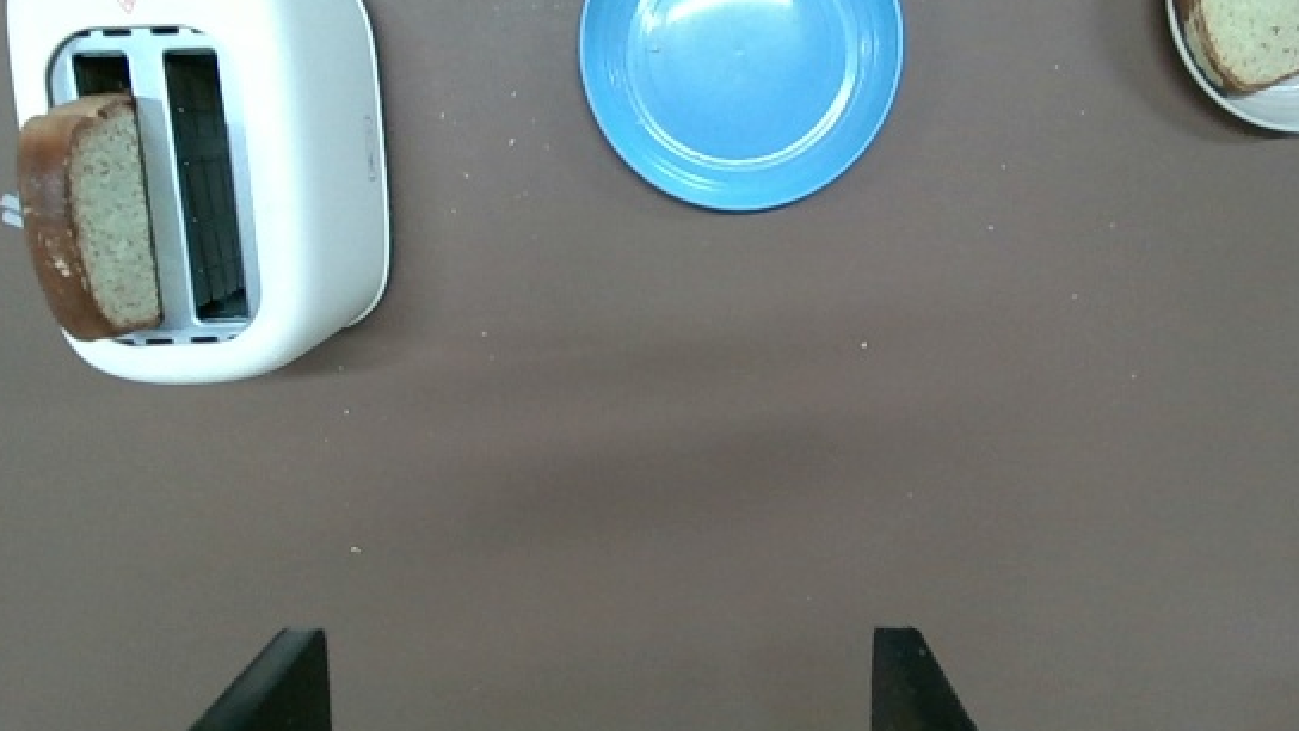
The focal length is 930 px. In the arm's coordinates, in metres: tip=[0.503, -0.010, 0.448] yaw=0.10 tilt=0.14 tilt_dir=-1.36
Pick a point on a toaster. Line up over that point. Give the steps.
Toaster: at (237, 39)
Going straight down, the gripper lands at: (635, 240)
Offset right in the picture ≈ -0.178 m
Offset up in the picture ≈ 0.124 m
Picture right, in the arm's axes = (cos(yaw), sin(yaw)) = (cos(0.10), sin(0.10)) = (0.995, 0.100)
Picture up, in the arm's axes = (-sin(yaw), cos(yaw)) = (-0.100, 0.995)
Move = offset right * picture right + offset up * picture up = -0.178 * (0.995, 0.100) + 0.124 * (-0.100, 0.995) = (-0.190, 0.106) m
Target = tip + move = (0.503, -0.010) + (-0.190, 0.106) = (0.313, 0.096) m
Distance to move = sqrt((-0.190)^2 + 0.106^2) = 0.218 m
Lined up to begin with (within 0.02 m)? 0.218 >= 0.02, so no
